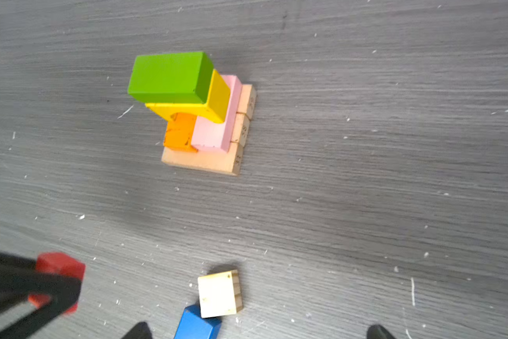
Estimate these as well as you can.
Query: Scanning the photo from top to bottom, do you reach the plain cube near (219, 293) before the tower?
Result: no
Query: If the items were listed from top to bottom as they appear in the image, would the tower come after the blue block near (195, 338)?
Result: no
